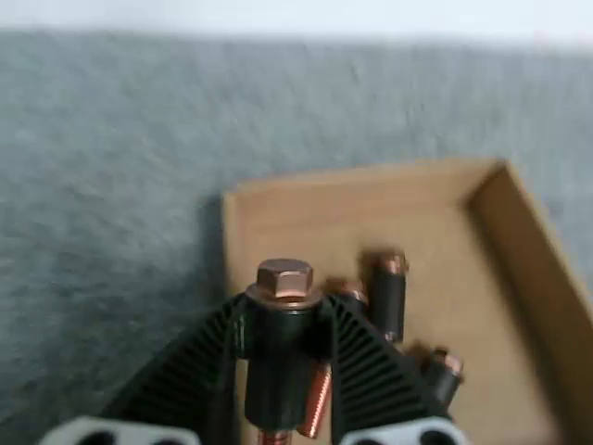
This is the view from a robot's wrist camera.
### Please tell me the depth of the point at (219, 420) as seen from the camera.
Depth: 8.2 cm.

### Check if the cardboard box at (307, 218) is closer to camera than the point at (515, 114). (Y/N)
Y

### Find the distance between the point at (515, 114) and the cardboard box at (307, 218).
Somewhere around 18.3 cm.

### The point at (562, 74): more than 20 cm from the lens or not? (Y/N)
Y

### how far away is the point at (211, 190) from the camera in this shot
25.8 cm.

